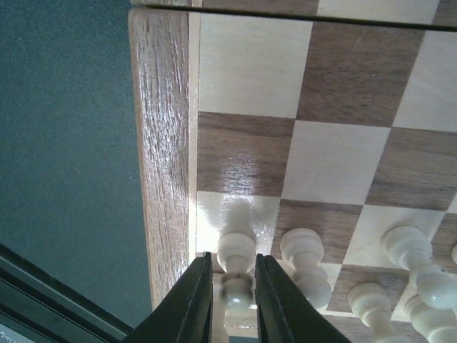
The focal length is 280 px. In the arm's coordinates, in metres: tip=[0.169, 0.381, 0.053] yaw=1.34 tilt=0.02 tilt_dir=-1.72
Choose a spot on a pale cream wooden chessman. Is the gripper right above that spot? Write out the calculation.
Pale cream wooden chessman: pixel (407, 246)
Spot straight below the gripper: (233, 269)
Gap right in the picture ~ 0.062 m
Gap up in the picture ~ 0.004 m
Picture right, in the arm's axes = (cos(yaw), sin(yaw)) = (cos(1.34), sin(1.34)) = (0.229, 0.973)
Picture up, in the arm's axes = (-sin(yaw), cos(yaw)) = (-0.973, 0.229)
Move = gap right * picture right + gap up * picture up = 0.062 * (0.229, 0.973) + 0.004 * (-0.973, 0.229) = (0.010, 0.061) m
New position = tip + move = (0.169, 0.381) + (0.010, 0.061) = (0.179, 0.442) m
Distance to move = sqrt(0.010**2 + 0.061**2) = 0.062 m
Lined up (within 0.02 m)? 0.062 >= 0.02, so no
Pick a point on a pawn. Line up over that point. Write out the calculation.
Pawn: pixel (368, 300)
Spot straight below the gripper: (233, 269)
Gap right in the picture ~ 0.056 m
Gap up in the picture ~ -0.027 m
Picture right, in the arm's axes = (cos(yaw), sin(yaw)) = (cos(1.34), sin(1.34)) = (0.229, 0.973)
Picture up, in the arm's axes = (-sin(yaw), cos(yaw)) = (-0.973, 0.229)
Move = gap right * picture right + gap up * picture up = 0.056 * (0.229, 0.973) + (-0.027) * (-0.973, 0.229) = (0.039, 0.048) m
New position = tip + move = (0.169, 0.381) + (0.039, 0.048) = (0.208, 0.429) m
Distance to move = sqrt(0.039**2 + 0.048**2) = 0.062 m
Lined up to begin with (within 0.02 m)? 0.062 >= 0.02, so no
